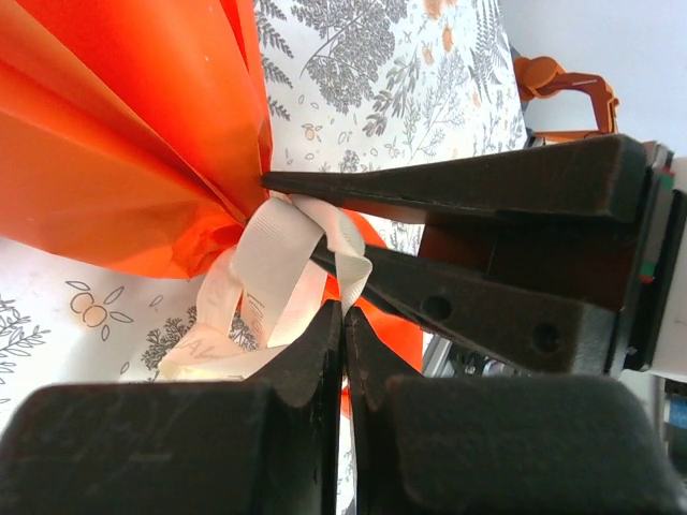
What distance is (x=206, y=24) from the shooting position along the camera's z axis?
0.124 metres

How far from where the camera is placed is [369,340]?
0.105 meters

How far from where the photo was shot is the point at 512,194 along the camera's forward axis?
0.120 meters

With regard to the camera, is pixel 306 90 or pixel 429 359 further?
pixel 429 359

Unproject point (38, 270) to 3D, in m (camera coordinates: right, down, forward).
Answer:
(-0.119, 0.005, 0.164)

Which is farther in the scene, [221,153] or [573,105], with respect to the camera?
[573,105]

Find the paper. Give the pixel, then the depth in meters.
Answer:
(118, 140), 0.115 meters

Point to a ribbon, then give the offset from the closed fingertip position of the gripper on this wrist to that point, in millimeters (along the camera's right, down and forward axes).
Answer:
(274, 263), offset (-25, -17, 4)

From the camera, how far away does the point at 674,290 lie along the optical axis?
10.8 cm

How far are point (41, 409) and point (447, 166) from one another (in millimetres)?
123

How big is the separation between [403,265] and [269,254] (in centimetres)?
4.9

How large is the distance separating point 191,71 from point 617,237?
0.426 ft

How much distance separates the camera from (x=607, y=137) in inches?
4.09

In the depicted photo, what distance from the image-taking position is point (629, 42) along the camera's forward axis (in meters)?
0.517

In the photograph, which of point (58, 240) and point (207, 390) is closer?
point (207, 390)

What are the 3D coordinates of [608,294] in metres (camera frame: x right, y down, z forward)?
(0.069, 0.009, 0.108)

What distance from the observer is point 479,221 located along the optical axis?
0.140 m

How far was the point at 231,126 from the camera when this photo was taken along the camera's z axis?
146 millimetres

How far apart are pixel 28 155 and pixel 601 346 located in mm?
147
